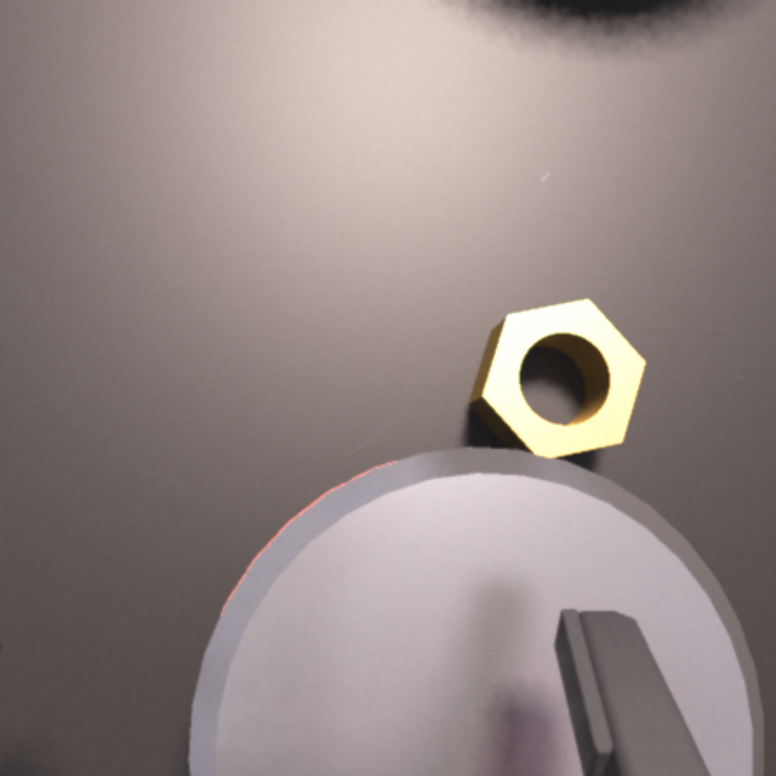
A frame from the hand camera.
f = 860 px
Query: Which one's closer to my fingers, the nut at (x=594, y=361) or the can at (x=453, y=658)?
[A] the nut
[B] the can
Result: B
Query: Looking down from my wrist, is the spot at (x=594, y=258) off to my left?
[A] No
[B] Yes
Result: A
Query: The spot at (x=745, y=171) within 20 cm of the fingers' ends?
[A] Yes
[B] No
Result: A
